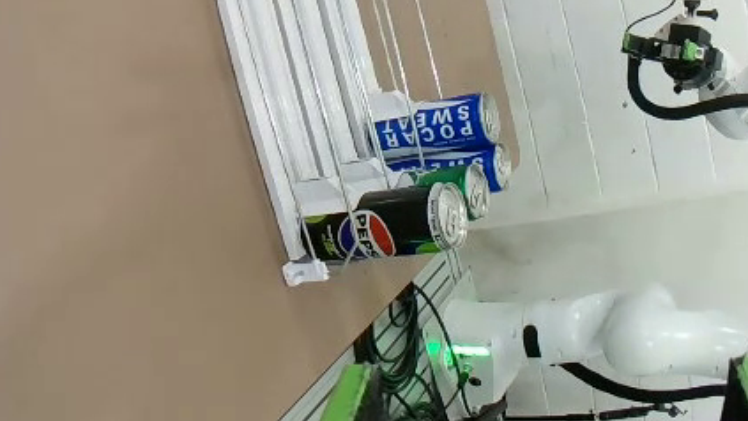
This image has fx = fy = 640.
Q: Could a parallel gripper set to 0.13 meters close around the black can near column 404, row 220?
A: yes
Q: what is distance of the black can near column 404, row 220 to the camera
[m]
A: Measured from the camera, the black can near column 404, row 220 is 0.491 meters away.
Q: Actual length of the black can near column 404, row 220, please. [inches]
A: The true length of the black can near column 404, row 220, not its pixel size, is 5.3 inches.
